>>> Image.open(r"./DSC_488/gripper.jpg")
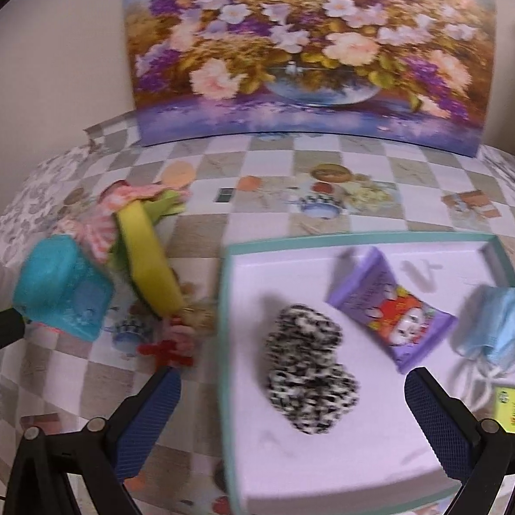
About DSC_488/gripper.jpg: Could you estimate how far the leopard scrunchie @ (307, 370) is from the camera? 18.3 cm
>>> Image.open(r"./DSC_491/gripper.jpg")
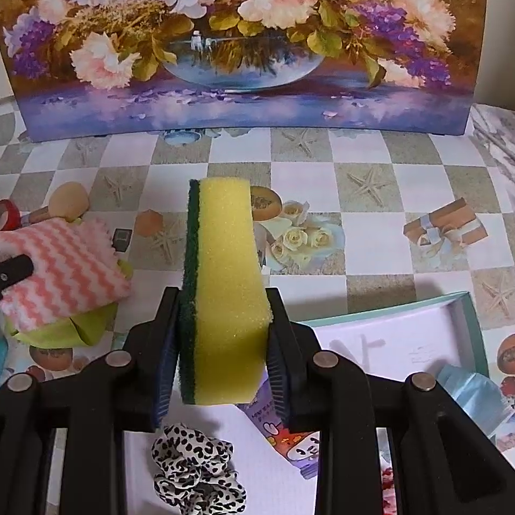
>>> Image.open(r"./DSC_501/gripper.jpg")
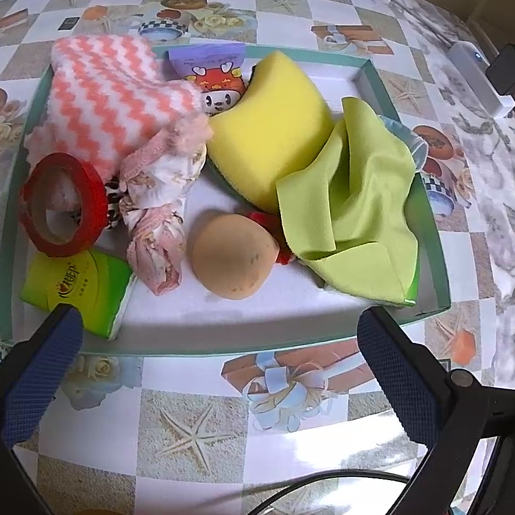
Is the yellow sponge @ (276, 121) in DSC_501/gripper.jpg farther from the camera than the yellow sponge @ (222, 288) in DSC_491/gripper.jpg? yes
